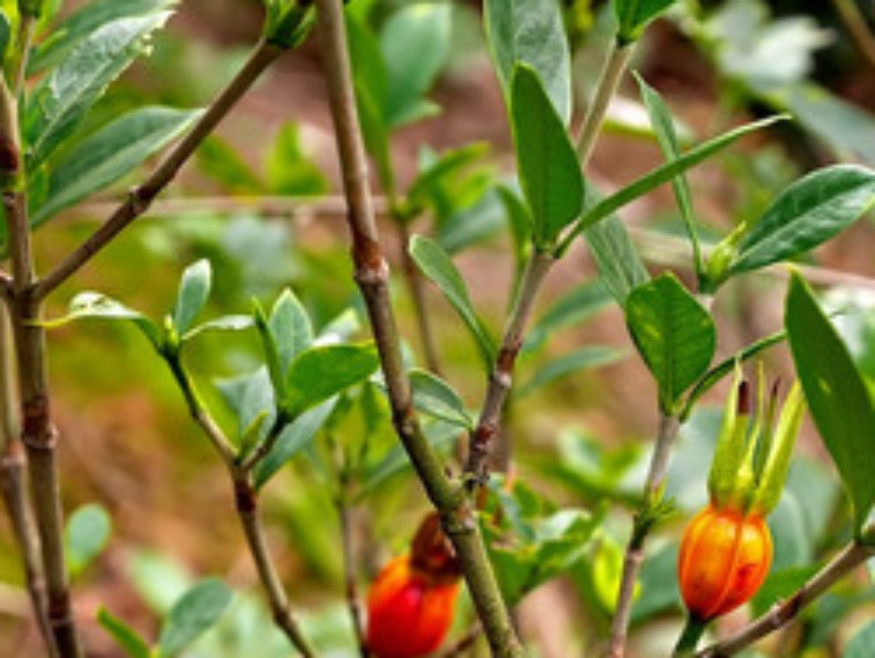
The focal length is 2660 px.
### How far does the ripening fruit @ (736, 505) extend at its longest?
3.9 cm

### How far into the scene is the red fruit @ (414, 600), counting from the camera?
49.0 cm

